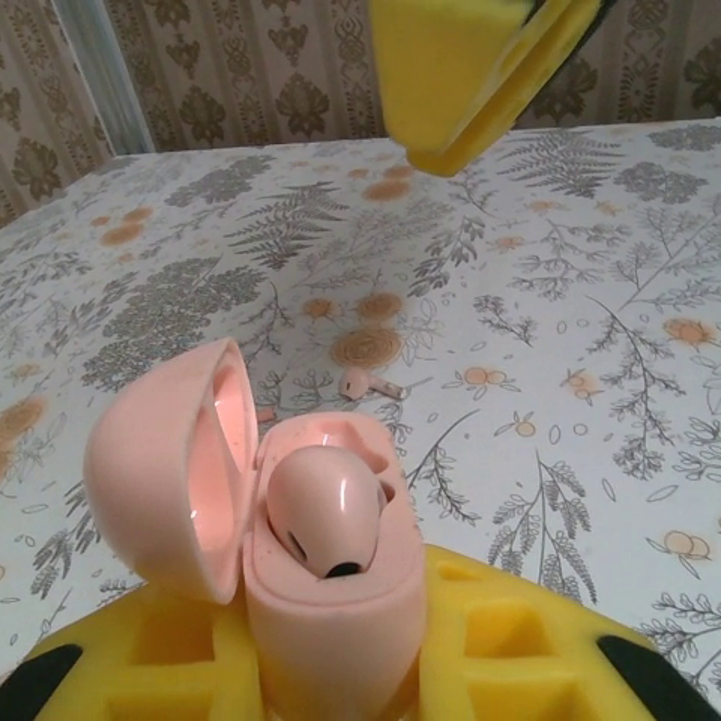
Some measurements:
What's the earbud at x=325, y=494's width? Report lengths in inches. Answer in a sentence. The span of the earbud at x=325, y=494 from edge to edge is 0.5 inches.
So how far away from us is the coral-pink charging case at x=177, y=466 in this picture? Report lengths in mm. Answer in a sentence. In camera coordinates, the coral-pink charging case at x=177, y=466 has a depth of 56 millimeters.
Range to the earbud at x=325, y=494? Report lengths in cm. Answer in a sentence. The distance from the camera to the earbud at x=325, y=494 is 6.2 centimeters.
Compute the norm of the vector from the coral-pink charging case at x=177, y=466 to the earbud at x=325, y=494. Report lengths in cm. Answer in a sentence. The direct distance between the coral-pink charging case at x=177, y=466 and the earbud at x=325, y=494 works out to 1.6 centimeters.
